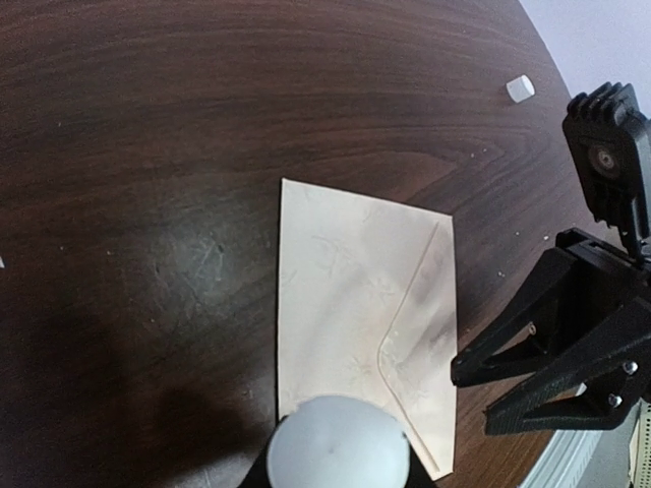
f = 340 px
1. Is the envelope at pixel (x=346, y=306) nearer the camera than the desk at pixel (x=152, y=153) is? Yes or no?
no
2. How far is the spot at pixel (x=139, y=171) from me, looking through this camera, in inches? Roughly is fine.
It's roughly 5 in from the lens.
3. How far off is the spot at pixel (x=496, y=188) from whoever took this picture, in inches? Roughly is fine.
10 in from the camera.
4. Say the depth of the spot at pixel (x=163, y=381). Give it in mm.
The spot at pixel (x=163, y=381) sits about 110 mm away.
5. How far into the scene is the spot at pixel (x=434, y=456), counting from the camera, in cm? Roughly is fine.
It's roughly 17 cm from the lens.
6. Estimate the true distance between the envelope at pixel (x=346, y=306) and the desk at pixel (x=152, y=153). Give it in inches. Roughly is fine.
Estimated: 4 in.
